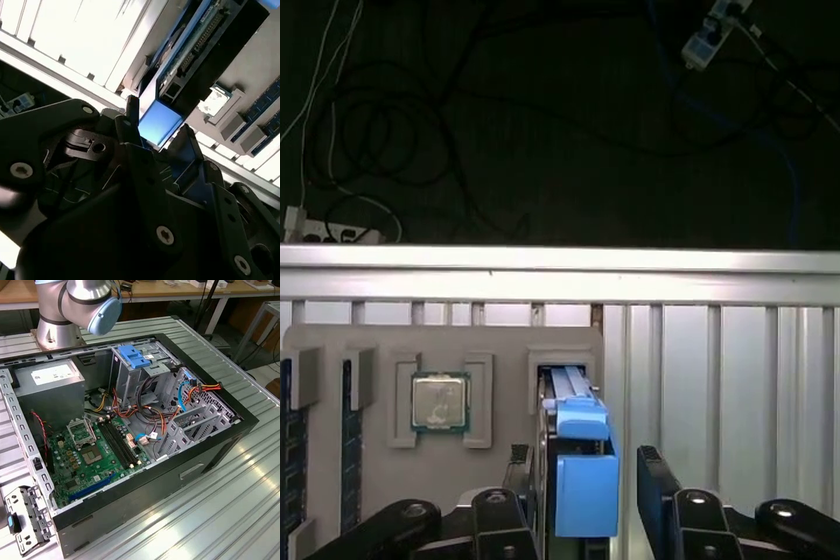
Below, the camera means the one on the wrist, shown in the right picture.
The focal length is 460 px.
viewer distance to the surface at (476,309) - 31.0 centimeters
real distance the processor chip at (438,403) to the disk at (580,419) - 16.5 centimeters
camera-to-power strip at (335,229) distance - 111.3 centimeters
